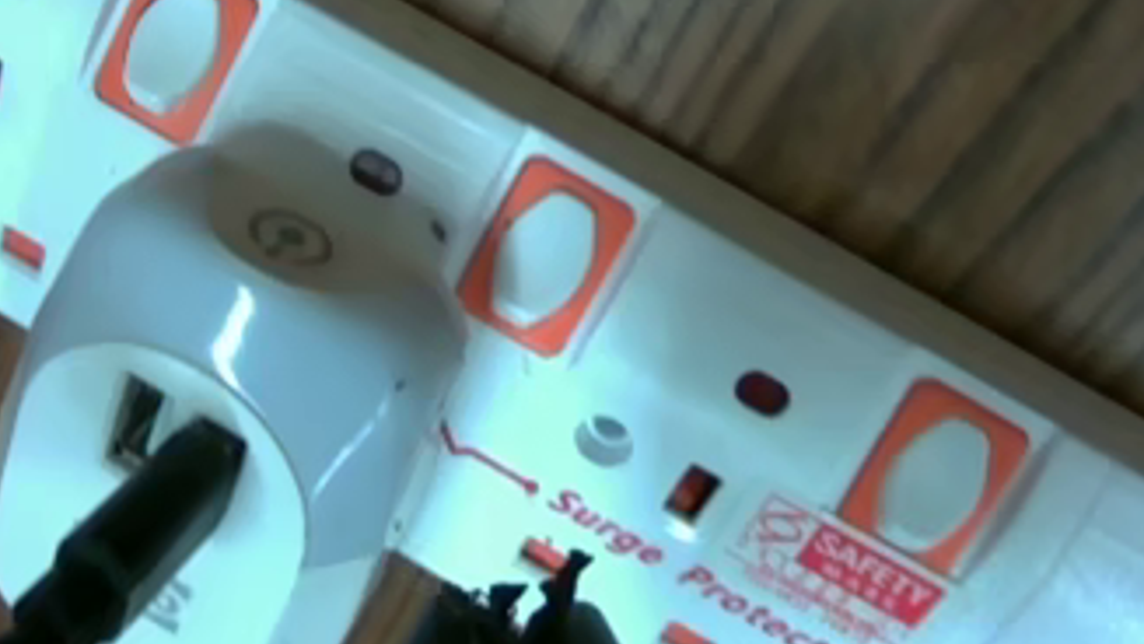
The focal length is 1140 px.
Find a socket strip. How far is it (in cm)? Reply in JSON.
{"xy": [918, 582], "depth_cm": 14.1}
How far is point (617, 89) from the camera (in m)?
0.15
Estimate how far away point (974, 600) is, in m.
0.14
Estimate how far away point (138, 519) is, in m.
0.11
